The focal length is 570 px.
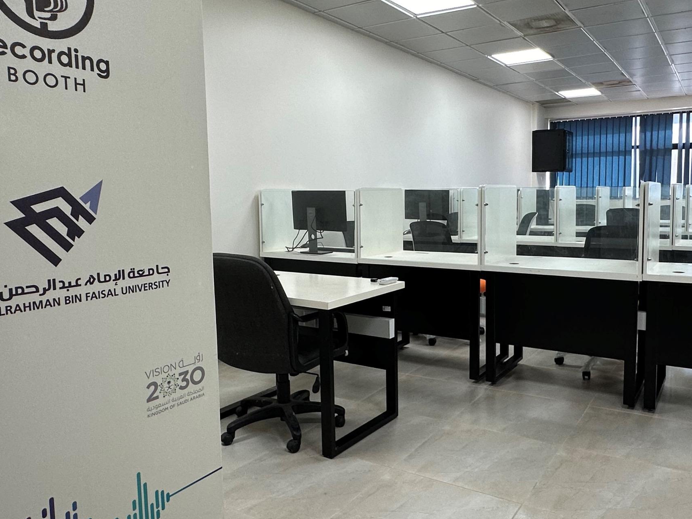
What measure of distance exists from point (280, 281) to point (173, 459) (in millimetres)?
1355

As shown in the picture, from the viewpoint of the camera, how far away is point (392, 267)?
417cm

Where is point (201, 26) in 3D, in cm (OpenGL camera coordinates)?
(-41, 67, -164)

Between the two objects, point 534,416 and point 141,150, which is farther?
point 534,416

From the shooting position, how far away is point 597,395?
3425 millimetres

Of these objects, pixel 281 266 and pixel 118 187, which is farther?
pixel 281 266

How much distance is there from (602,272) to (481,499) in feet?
5.33

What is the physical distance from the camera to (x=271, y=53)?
5135mm

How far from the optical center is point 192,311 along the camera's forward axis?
67.4 inches

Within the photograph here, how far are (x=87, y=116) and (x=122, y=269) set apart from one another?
390mm

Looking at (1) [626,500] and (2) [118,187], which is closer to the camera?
(2) [118,187]

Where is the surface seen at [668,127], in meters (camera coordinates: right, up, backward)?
(5.76, 2.35, -9.62)

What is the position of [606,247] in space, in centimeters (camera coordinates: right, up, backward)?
(169, 8, -356)

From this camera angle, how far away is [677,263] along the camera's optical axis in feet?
11.5

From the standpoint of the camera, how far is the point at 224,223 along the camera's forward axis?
187 inches

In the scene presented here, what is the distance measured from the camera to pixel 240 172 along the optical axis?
4.90 meters

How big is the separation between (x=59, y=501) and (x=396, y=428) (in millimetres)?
1918

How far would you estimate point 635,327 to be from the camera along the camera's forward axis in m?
3.20

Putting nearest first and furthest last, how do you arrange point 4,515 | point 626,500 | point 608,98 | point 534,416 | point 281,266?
point 4,515
point 626,500
point 534,416
point 281,266
point 608,98

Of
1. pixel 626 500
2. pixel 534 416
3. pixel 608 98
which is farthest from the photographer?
pixel 608 98

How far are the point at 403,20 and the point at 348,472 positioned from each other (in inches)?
179

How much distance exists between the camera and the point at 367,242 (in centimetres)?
430

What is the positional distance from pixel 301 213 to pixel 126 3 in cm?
318
